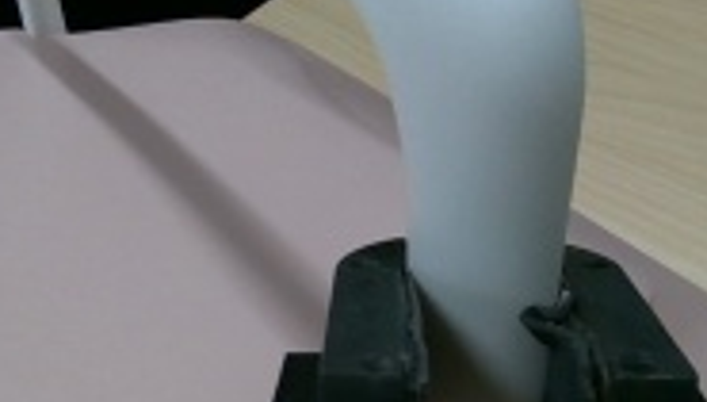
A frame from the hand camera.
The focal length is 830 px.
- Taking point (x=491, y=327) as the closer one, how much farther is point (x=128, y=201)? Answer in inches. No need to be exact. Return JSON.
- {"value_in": 3}
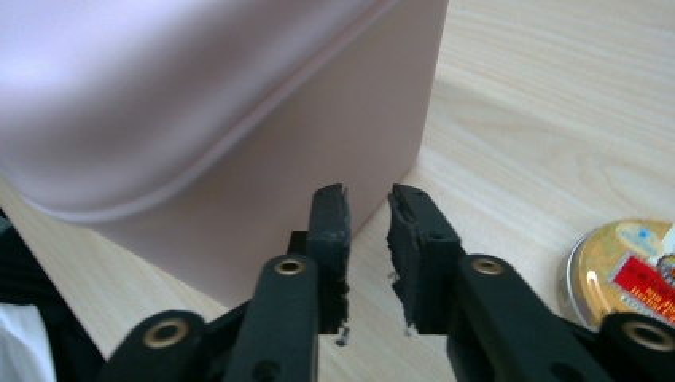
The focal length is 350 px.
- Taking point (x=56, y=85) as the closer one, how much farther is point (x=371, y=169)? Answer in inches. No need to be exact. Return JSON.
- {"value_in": 4}
